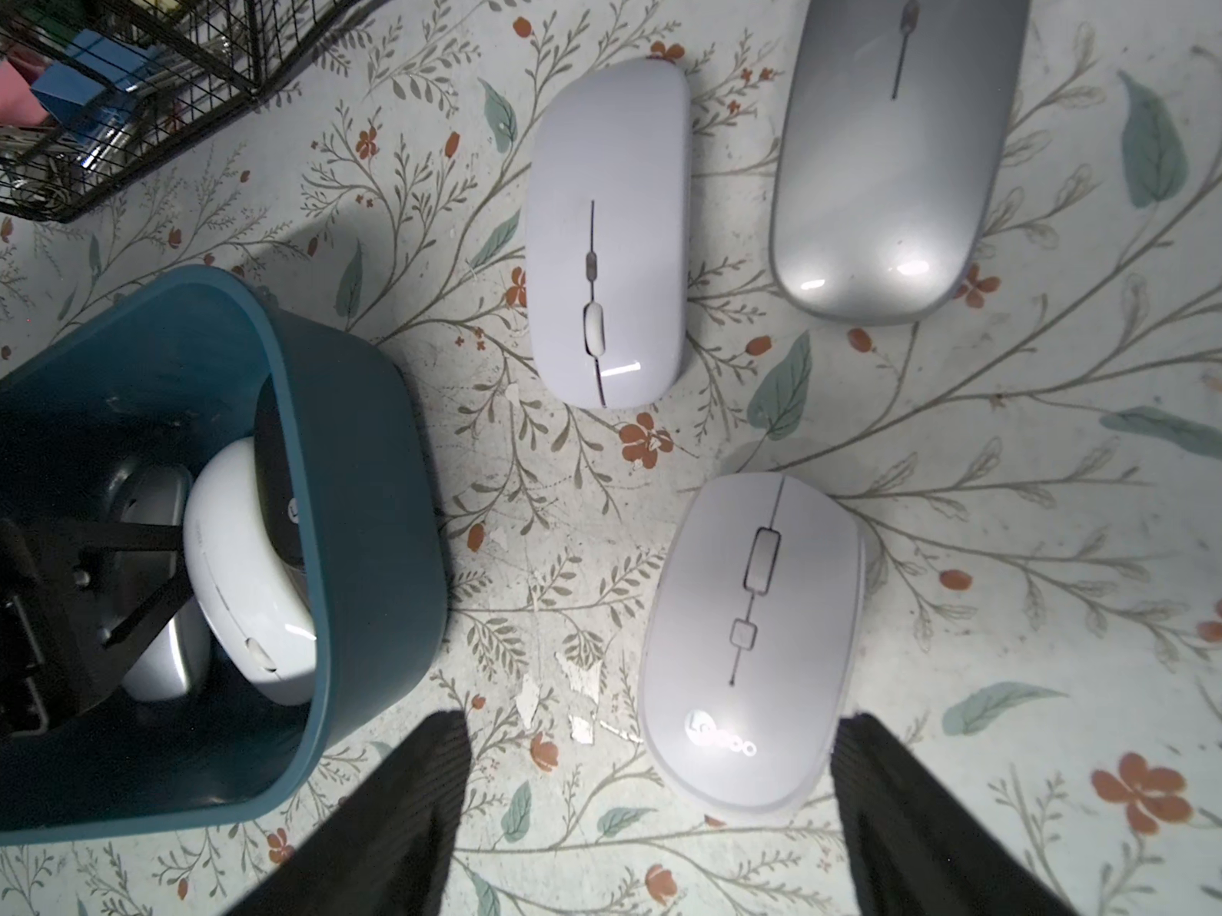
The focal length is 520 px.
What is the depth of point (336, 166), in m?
0.24
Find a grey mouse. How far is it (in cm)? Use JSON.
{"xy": [905, 62], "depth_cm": 13.6}
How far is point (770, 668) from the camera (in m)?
0.14
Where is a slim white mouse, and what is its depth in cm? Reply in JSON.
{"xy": [757, 610], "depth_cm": 14.5}
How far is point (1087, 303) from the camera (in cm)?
14.3
